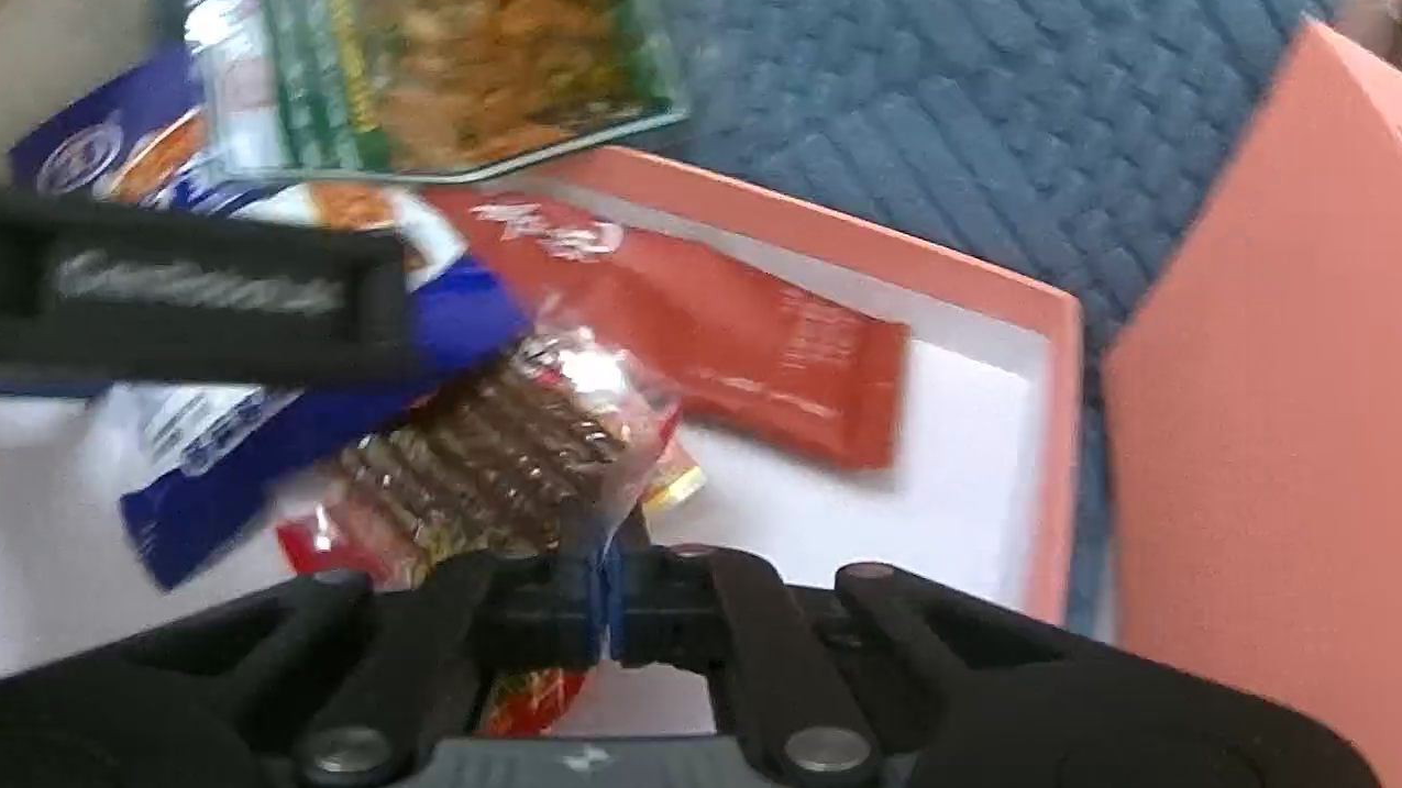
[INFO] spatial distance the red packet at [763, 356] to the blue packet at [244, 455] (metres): 0.14
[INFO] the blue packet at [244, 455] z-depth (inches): 8
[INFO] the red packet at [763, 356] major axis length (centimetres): 13
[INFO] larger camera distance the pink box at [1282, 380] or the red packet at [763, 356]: red packet
